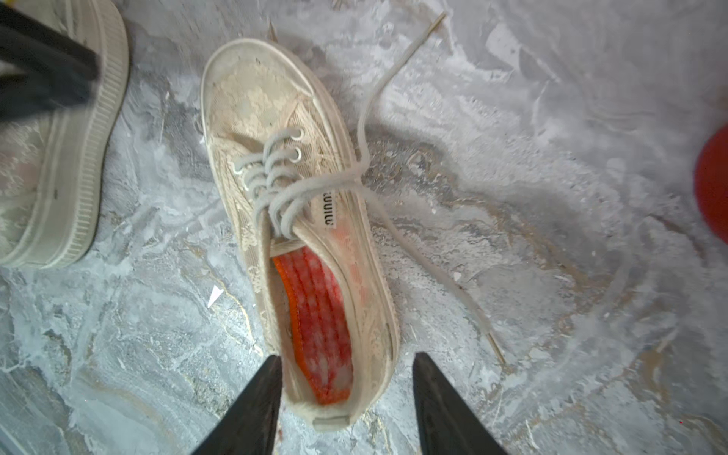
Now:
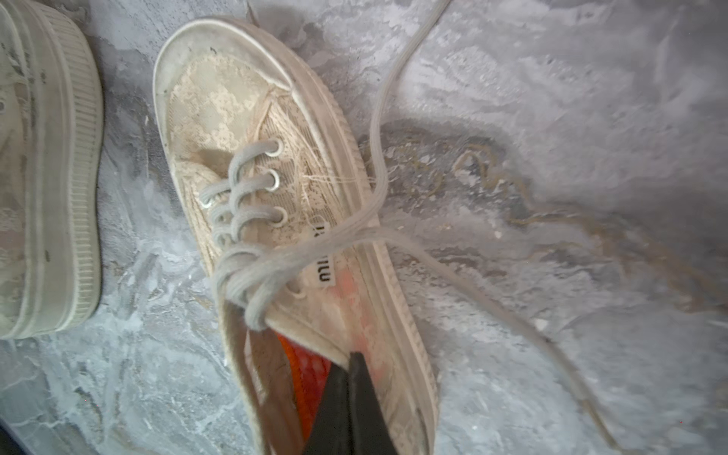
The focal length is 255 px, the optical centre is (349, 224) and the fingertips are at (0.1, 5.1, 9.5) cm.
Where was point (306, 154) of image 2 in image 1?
[320, 141]
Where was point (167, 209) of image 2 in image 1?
[175, 170]
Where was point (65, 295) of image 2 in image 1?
[62, 233]
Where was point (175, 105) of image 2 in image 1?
[219, 96]
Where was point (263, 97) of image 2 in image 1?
[292, 98]
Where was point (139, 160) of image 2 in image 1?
[154, 127]
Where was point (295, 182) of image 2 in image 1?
[311, 159]
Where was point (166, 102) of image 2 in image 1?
[213, 92]
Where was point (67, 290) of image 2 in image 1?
[65, 229]
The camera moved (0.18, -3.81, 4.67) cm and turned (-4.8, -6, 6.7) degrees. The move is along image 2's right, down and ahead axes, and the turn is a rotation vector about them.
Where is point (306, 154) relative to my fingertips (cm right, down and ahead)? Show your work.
Match in image 1: (320, 141)
Lens distortion: small, but non-square pixels can throw off triangulation
Depth ≈ 11.7 cm
Right of the camera ≈ -2.0 cm
Down from the camera ≈ -3.0 cm
From the fingertips = (right, down, depth) - fingertips = (-2.0, -3.0, 11.7) - (0.1, 5.1, 9.5) = (-2.1, -8.1, 2.2) cm
Would closing now pinch that exact spot? no
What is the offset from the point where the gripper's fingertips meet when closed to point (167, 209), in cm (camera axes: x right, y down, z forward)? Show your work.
Match in image 1: (175, 170)
Lens distortion: small, but non-square pixels can throw off triangulation
Depth ≈ 20.2 cm
Right of the camera = (x - centre x) * depth / focal length = (167 - 349) * 20.2 / 255 = -14.4 cm
Down from the camera = (y - centre y) * depth / focal length = (209 - 224) * 20.2 / 255 = -1.2 cm
From the fingertips = (right, down, depth) - fingertips = (-14.4, -1.2, 20.2) - (0.1, 5.1, 9.5) = (-14.5, -6.3, 10.7) cm
Would closing now pinch that exact spot? no
